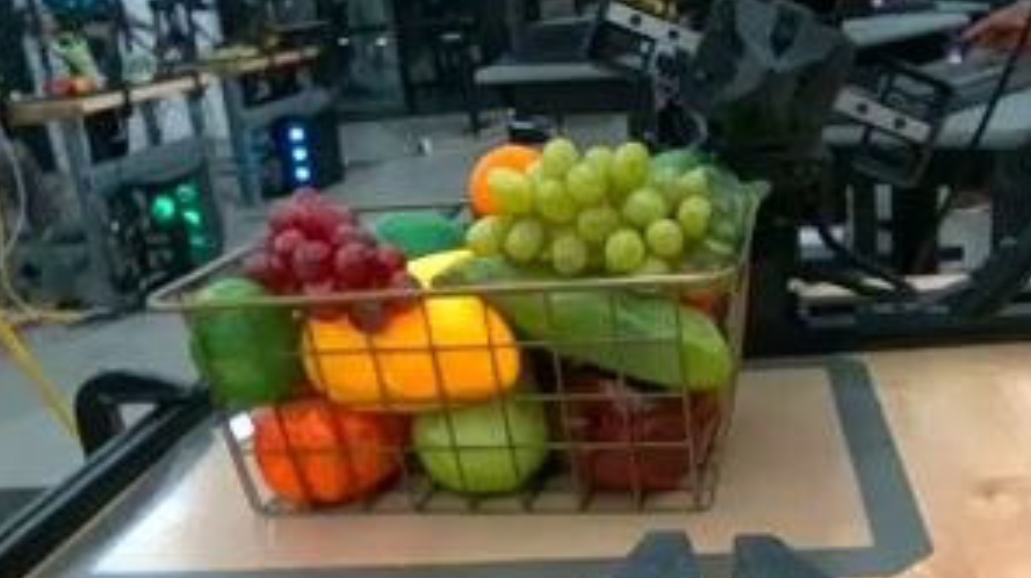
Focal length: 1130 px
With respect to the purple grapes at x=311, y=255, the green grapes at x=607, y=196 is positioned to the right in the frame.
If the robot picked up the green grapes at x=607, y=196, it would carry it to the yellow fruit at x=409, y=346 by moving it to the left in the frame.
Sliding the green grapes at x=607, y=196 over to the yellow fruit at x=409, y=346 would move it in the image in this vertical direction: down.
Vertical direction in the photo, the yellow fruit at x=409, y=346 to the purple grapes at x=311, y=255: up.
